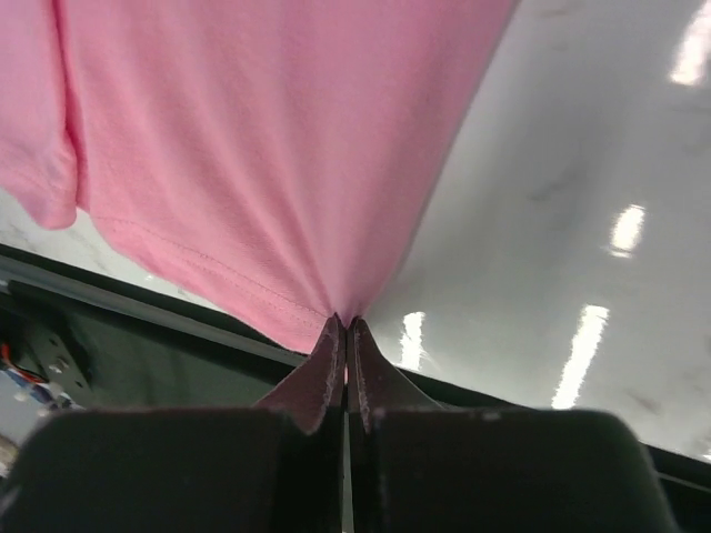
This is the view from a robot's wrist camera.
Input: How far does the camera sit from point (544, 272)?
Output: About 114 millimetres
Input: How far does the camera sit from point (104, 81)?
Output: About 139 millimetres
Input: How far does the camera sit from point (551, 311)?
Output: About 120 millimetres
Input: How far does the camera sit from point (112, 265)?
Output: About 205 millimetres
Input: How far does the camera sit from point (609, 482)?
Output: About 31 millimetres
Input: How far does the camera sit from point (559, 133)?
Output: About 94 millimetres
